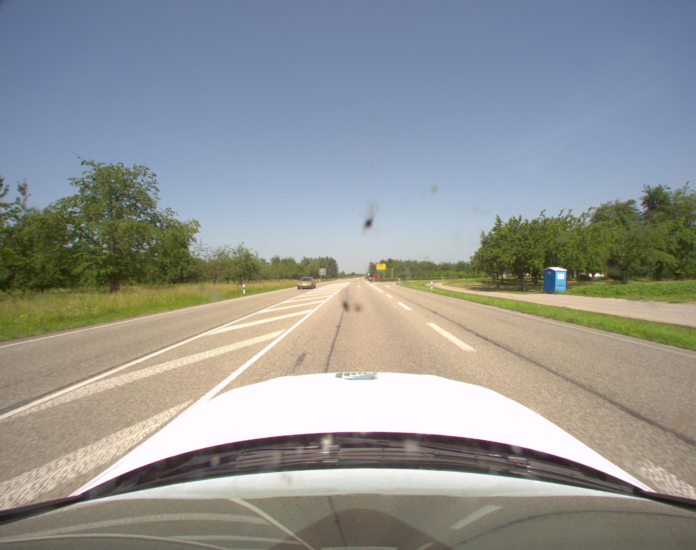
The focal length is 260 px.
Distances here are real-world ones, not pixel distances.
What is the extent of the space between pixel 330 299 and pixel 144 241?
17.1 metres

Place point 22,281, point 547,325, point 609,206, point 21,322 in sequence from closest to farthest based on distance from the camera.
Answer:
point 547,325, point 21,322, point 22,281, point 609,206

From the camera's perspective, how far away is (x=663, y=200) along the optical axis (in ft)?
133

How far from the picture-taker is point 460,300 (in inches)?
593

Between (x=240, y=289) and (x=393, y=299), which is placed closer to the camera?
(x=393, y=299)

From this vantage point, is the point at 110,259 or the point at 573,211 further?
the point at 573,211

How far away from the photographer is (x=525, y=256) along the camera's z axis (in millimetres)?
25021

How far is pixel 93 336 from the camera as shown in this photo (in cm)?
704

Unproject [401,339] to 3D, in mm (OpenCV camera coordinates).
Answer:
(1143, 1518, 6120)

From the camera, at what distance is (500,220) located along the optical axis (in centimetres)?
2824

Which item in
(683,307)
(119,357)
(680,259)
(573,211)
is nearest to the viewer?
(119,357)

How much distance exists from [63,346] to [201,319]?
3624mm

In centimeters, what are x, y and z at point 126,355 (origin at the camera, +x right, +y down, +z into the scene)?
(-450, 161, 516)

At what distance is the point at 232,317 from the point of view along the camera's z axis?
1005 centimetres

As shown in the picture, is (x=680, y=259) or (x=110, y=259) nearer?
(x=110, y=259)

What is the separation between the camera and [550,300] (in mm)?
17753

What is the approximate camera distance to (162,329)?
25.3ft

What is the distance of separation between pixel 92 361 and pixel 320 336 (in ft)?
14.3

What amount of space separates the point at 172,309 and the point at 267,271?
41208 mm

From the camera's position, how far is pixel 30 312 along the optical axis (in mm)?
9464

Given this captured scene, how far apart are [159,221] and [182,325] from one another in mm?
20190

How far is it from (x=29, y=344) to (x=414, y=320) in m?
9.88

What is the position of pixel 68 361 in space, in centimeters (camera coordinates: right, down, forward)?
(-531, 162, 486)
